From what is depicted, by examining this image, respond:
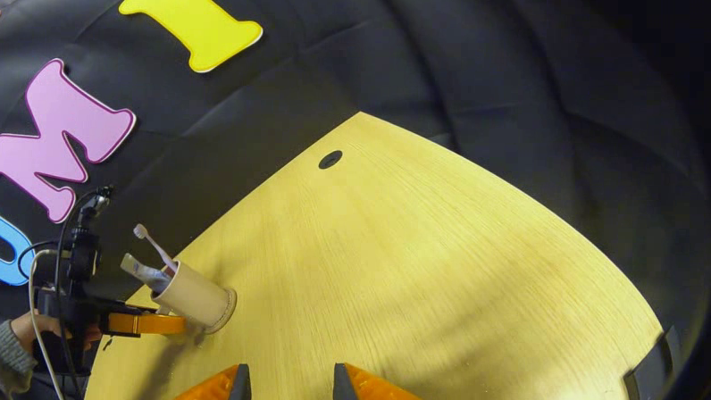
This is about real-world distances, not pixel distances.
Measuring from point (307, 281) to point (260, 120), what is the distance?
421mm

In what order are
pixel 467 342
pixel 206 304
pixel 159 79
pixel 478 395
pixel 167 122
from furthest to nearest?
pixel 167 122 → pixel 159 79 → pixel 206 304 → pixel 467 342 → pixel 478 395

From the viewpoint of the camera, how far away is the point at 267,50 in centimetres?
49.2

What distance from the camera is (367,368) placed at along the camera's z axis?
200mm

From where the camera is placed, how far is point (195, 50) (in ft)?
1.41

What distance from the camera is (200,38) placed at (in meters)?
0.42

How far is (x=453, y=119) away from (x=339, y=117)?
256 mm

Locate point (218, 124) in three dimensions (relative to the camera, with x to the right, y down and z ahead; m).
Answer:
(-0.273, -0.191, 0.535)

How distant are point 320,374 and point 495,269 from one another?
18.7 centimetres

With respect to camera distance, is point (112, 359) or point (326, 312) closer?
point (326, 312)

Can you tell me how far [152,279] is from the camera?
305 mm

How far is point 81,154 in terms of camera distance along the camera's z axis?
397 millimetres

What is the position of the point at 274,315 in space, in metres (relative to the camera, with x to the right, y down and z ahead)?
(-0.092, 0.157, 0.307)

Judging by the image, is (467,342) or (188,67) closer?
(467,342)

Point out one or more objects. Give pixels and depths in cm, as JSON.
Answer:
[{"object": "cup", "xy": [190, 293], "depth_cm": 31.6}, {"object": "thin pale disc", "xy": [225, 310], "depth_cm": 35.3}]

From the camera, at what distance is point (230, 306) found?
1.163 feet

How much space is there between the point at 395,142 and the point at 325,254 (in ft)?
0.79

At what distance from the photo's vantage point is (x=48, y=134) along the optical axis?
0.33m
